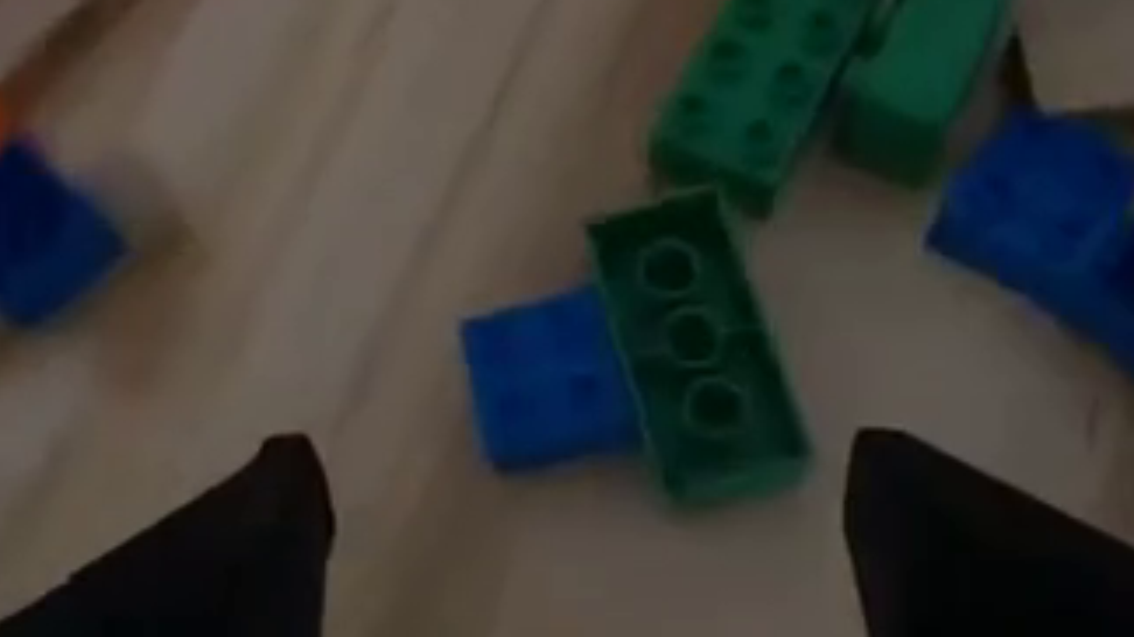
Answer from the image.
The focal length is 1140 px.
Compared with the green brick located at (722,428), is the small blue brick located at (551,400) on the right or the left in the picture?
Left.
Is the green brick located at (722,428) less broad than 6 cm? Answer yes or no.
Yes.
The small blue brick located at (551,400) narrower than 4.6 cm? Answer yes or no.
Yes.
